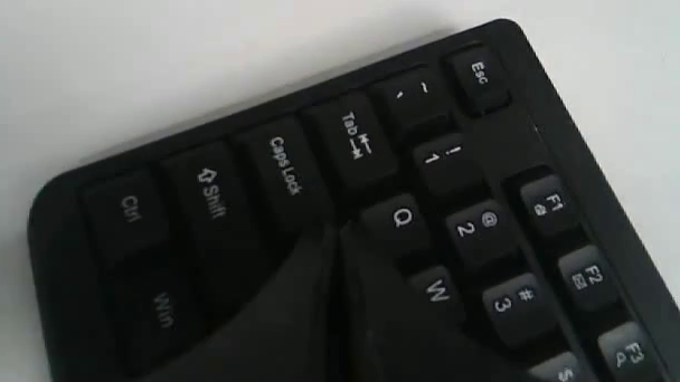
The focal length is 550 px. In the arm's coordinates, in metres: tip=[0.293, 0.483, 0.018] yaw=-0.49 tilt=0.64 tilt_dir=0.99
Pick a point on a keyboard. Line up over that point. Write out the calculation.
Keyboard: pixel (445, 145)
Going straight down, the gripper lands at: (326, 293)
Error right in the picture ~ 0.028 m
Error up in the picture ~ 0.037 m
Picture right, in the arm's axes = (cos(yaw), sin(yaw)) = (cos(-0.49), sin(-0.49)) = (0.882, -0.471)
Picture up, in the arm's axes = (-sin(yaw), cos(yaw)) = (0.471, 0.882)
Move = error right * picture right + error up * picture up = 0.028 * (0.882, -0.471) + 0.037 * (0.471, 0.882) = (0.042, 0.019) m
Goal = tip + move = (0.293, 0.483) + (0.042, 0.019) = (0.335, 0.502) m
Distance to move = sqrt(0.042**2 + 0.019**2) = 0.046 m
Lined up already (within 0.02 m)? 0.046 >= 0.02, so no
